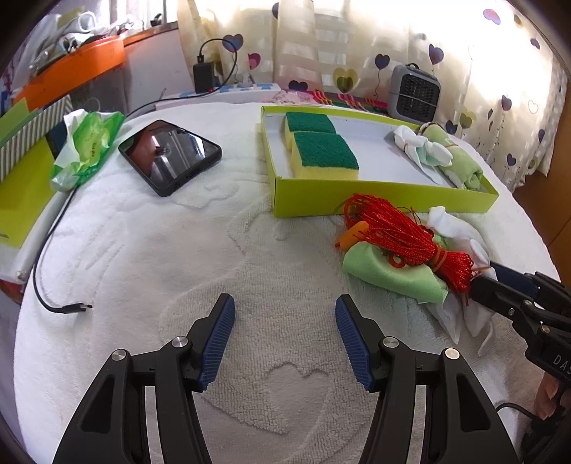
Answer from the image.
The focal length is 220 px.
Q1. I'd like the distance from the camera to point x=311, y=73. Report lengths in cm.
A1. About 39.6 cm.

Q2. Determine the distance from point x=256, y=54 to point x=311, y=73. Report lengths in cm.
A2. About 13.5 cm.

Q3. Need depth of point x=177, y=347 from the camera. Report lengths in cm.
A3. About 7.0 cm.

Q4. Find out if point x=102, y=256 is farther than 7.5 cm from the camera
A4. Yes.

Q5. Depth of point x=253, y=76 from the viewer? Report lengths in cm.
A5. About 40.1 cm.

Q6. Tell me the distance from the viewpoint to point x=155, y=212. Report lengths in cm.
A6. About 15.8 cm.

